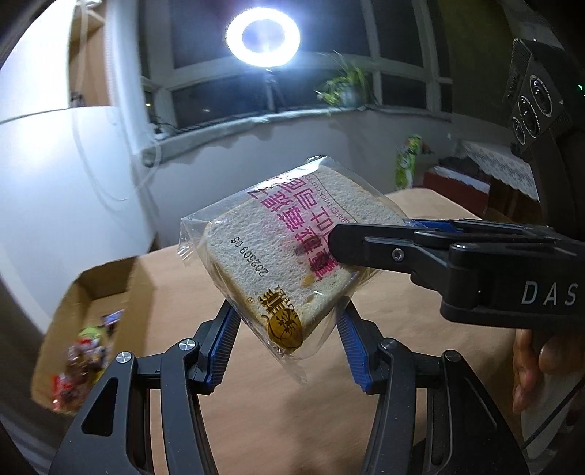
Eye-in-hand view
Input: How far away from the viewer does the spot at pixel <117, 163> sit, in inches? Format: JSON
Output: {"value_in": 20}
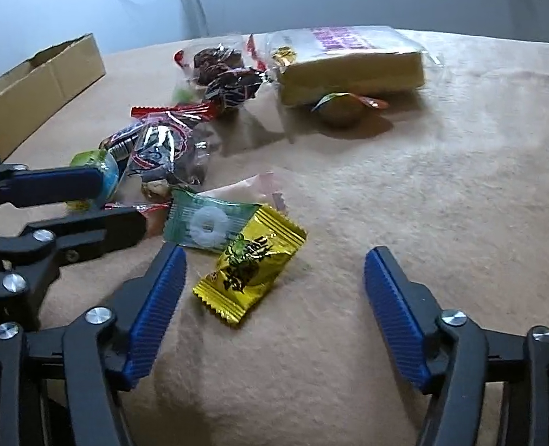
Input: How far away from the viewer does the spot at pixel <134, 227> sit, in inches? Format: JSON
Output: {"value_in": 5}
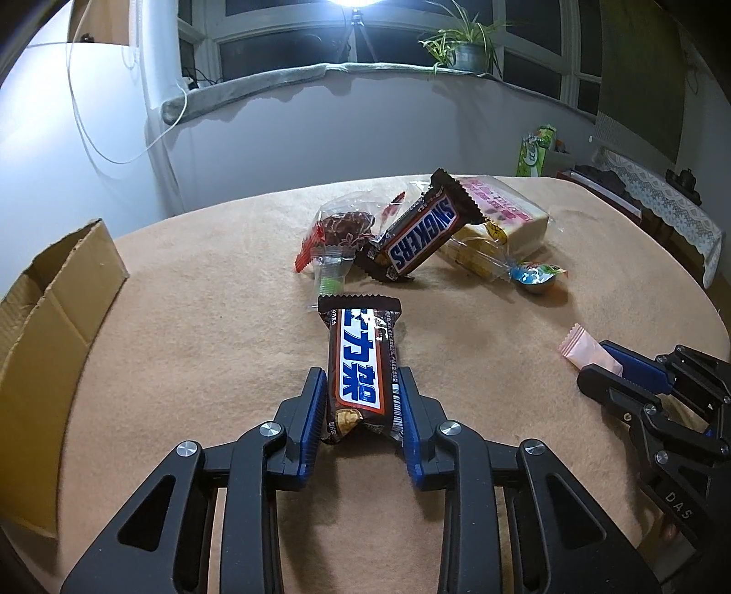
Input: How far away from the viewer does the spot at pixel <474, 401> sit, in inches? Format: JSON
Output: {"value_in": 5}
